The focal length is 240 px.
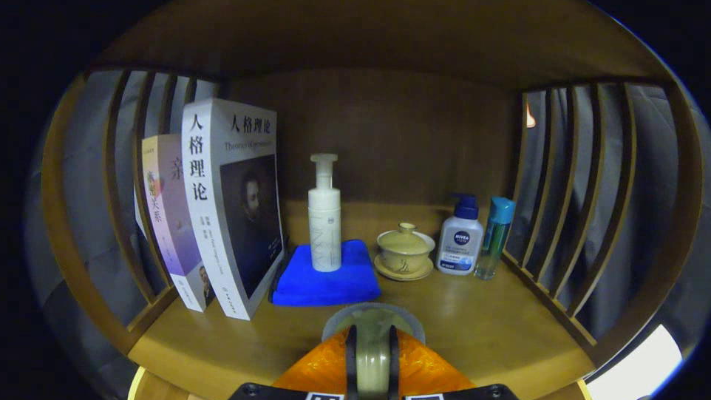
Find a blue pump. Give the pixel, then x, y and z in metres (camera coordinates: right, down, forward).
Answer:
[460, 237], at (0.144, 0.057, 0.309)

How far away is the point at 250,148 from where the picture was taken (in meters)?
0.26

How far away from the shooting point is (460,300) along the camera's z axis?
0.27 metres

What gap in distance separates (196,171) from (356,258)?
256mm

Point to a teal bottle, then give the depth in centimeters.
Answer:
(496, 235), 29.3 centimeters

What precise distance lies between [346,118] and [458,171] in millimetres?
208

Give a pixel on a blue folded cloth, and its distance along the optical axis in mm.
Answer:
(318,279), 285 mm

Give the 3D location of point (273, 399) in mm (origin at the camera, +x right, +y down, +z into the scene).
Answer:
(-30, 72, 48)

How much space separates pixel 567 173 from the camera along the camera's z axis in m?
0.22

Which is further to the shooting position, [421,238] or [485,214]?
[485,214]

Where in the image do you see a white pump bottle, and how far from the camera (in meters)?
(324, 217), 0.307 meters

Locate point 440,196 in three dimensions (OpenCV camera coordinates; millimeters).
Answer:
(142, -10, 392)

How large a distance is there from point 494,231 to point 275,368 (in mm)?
330

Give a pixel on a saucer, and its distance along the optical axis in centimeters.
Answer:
(409, 276), 30.5 centimeters

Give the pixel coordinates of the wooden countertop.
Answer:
(492, 327)

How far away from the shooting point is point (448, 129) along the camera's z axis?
0.36 meters

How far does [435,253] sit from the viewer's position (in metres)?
0.38

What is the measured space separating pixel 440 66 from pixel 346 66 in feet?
0.48

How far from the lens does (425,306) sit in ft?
0.85

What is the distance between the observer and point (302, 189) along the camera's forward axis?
399 millimetres

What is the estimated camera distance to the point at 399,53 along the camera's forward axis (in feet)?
0.91

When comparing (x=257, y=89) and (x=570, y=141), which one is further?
(x=257, y=89)

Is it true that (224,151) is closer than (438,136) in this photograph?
Yes
